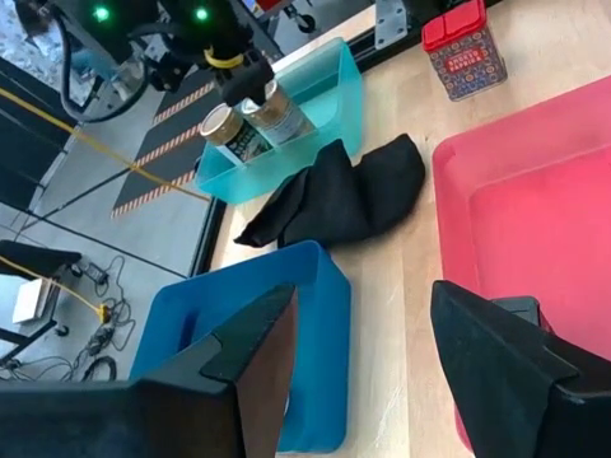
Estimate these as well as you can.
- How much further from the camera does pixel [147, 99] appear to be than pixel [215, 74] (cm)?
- Subtracting the depth of pixel [215, 74] from that of pixel [147, 99] gives 436.0 cm.
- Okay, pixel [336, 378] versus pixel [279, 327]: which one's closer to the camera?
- Depth-wise, of pixel [336, 378] and pixel [279, 327], the nearer is pixel [279, 327].
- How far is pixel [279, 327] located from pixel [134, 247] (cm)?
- The vector from pixel [279, 327] to pixel [134, 247] has a length of 311.1 cm.
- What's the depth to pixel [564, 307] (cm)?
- Seen from the camera, pixel [564, 307] lies at a depth of 29.2 cm.
